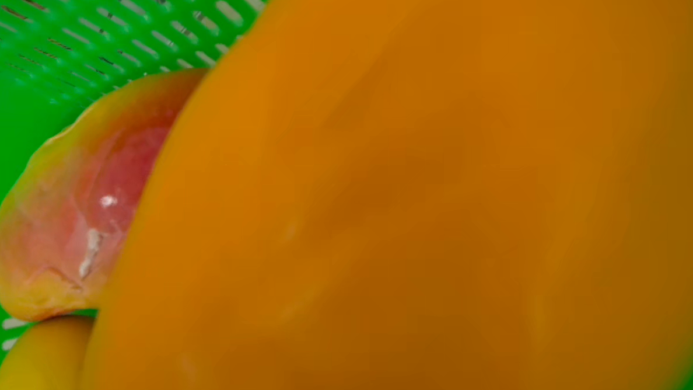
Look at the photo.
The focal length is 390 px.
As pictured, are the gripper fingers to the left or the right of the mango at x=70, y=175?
right
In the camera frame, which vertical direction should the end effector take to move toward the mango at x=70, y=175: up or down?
up
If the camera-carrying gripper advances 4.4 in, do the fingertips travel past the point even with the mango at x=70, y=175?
yes
